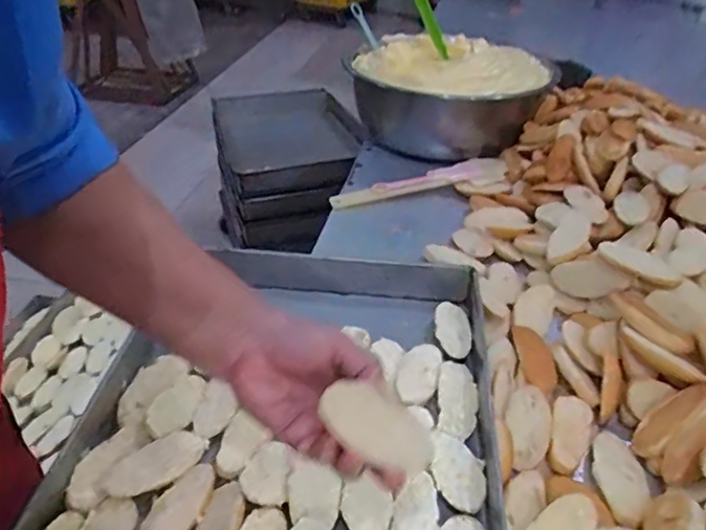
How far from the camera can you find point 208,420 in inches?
23.51

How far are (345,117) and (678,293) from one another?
1.485m

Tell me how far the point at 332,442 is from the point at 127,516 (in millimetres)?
211

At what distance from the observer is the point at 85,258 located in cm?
41.1

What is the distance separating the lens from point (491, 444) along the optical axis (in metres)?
0.546

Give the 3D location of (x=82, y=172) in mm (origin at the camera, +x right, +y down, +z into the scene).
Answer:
(-180, -62, 409)

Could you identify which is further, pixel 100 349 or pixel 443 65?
pixel 443 65

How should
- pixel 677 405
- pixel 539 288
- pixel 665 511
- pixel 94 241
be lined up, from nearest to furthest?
pixel 94 241, pixel 665 511, pixel 677 405, pixel 539 288

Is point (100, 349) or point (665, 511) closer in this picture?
point (665, 511)

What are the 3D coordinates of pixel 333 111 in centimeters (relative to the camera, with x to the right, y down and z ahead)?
(-6.7, -53.1, 213.0)

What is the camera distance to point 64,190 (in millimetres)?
405

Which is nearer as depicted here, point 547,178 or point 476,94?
point 547,178

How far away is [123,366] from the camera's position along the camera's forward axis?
2.028ft

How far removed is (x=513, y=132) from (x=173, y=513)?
2.849 feet

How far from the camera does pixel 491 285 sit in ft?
2.608

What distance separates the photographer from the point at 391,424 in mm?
393

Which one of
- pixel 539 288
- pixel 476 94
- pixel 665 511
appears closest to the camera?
pixel 665 511

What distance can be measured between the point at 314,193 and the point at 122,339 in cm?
109.5

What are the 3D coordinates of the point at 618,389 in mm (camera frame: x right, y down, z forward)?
(269, 126, 625)

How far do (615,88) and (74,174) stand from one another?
3.314ft

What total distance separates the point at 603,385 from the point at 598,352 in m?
0.035

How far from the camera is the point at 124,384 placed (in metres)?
0.602

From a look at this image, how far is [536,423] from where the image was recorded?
586mm
